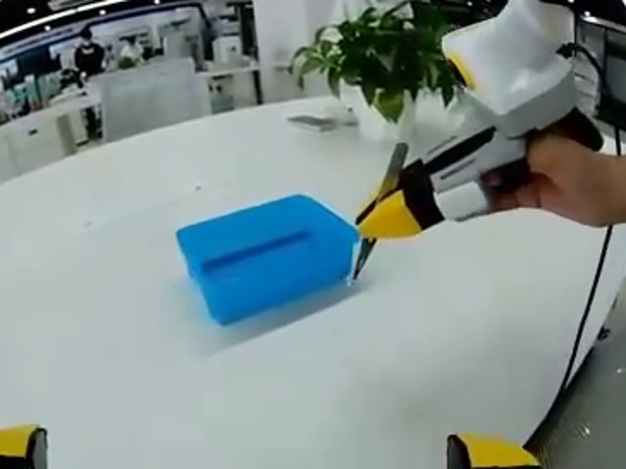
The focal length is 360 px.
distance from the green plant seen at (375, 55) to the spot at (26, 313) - 753 millimeters.
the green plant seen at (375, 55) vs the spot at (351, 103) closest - The green plant seen at (375, 55).
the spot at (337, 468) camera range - 216 millimeters.
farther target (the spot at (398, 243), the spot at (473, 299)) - The spot at (398, 243).
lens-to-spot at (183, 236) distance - 384 millimeters.
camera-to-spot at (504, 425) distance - 236 millimeters.
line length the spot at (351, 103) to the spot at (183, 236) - 651 millimeters.
